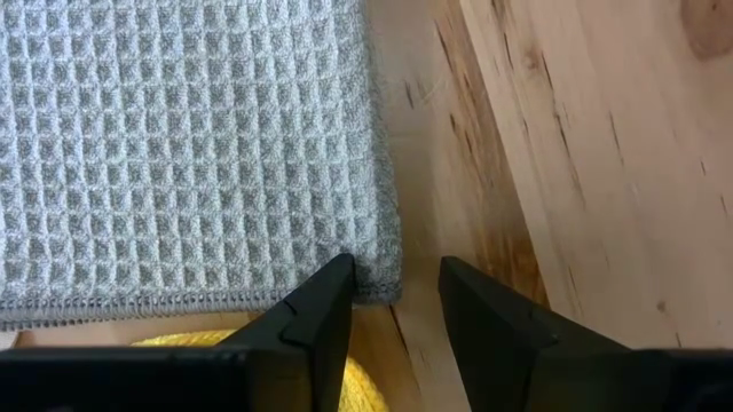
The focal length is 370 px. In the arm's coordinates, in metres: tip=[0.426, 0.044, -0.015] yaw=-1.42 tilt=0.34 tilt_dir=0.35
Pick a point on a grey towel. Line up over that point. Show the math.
Grey towel: at (197, 169)
Going straight down, the gripper lands at: (403, 273)
Gap right in the image: about -0.056 m
Gap up in the image: about 0.031 m
Image right, in the arm's axes = (cos(yaw), sin(yaw)) = (cos(-1.42), sin(-1.42)) = (0.150, -0.989)
Image up, in the arm's axes = (-sin(yaw), cos(yaw)) = (0.989, 0.150)
Move = gap right * image right + gap up * image up = -0.056 * (0.150, -0.989) + 0.031 * (0.989, 0.150) = (0.022, 0.060) m
Goal = tip + move = (0.426, 0.044) + (0.022, 0.060) = (0.448, 0.104) m
Distance to move = sqrt(0.022^2 + 0.060^2) = 0.064 m
Already lined up (within 0.02 m)? 0.064 >= 0.02, so no
